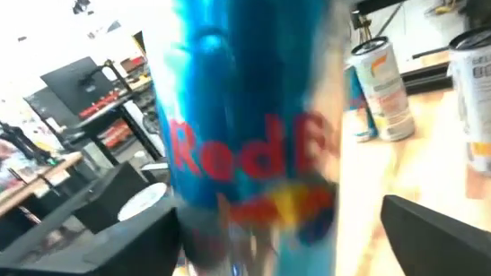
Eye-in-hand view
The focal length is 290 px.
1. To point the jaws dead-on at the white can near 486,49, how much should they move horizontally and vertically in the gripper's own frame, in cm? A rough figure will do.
19 to the right, 6 up
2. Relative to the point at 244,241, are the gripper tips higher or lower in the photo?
higher
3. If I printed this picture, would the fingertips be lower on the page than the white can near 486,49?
yes
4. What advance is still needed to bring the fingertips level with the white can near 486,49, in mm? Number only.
178
